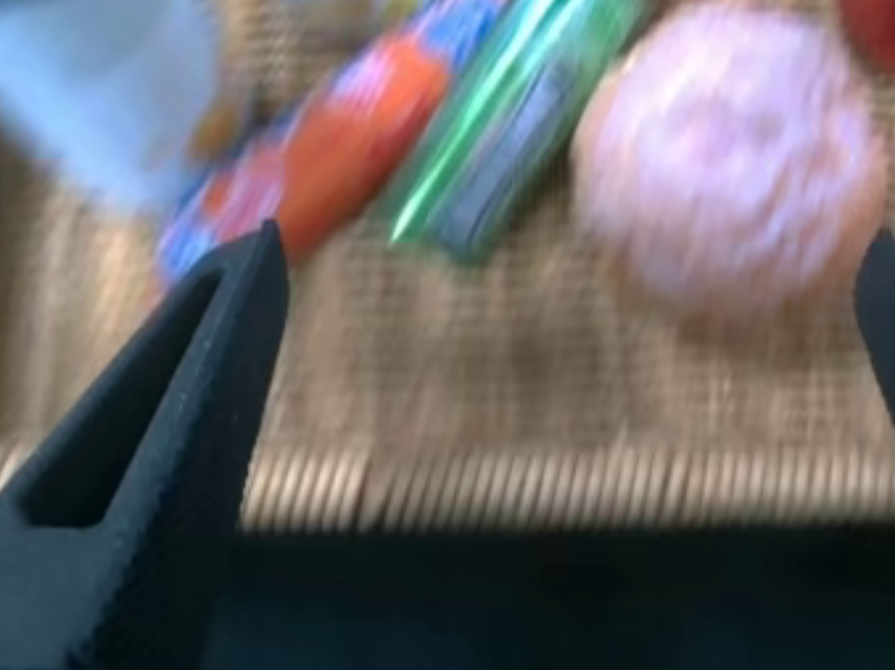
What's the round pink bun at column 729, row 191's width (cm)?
6.9 cm.
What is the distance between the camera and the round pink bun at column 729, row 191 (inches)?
7.0 in.
